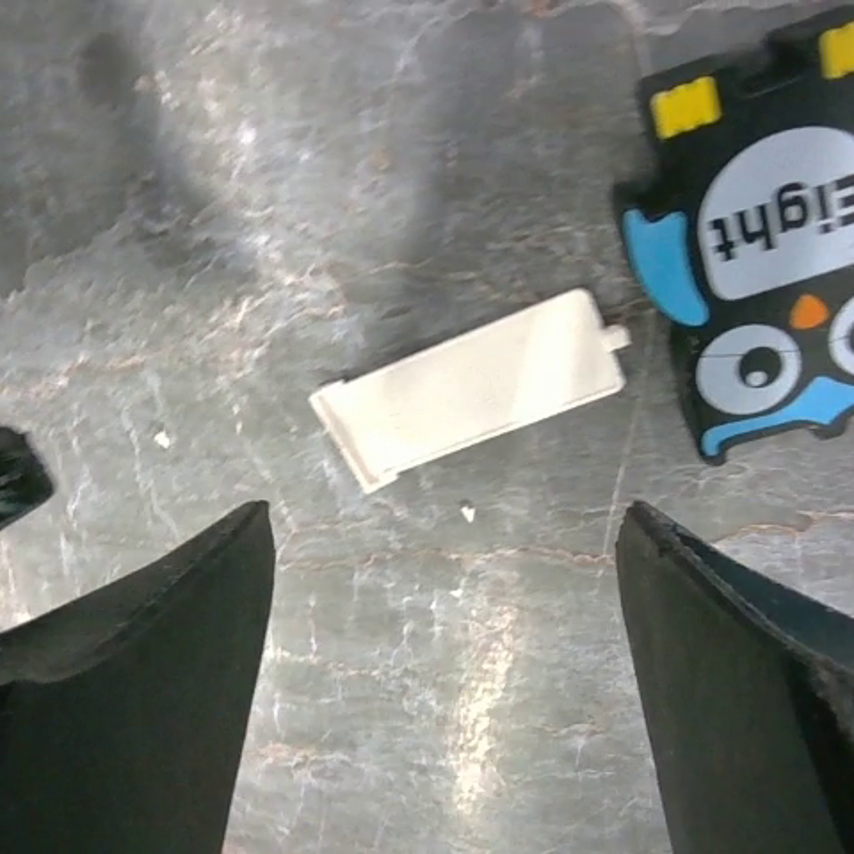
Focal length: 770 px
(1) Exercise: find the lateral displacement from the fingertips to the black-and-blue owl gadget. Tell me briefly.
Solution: 5.6cm to the right, roughly.
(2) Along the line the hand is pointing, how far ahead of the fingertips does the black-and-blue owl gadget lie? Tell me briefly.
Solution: Still 2.3cm.
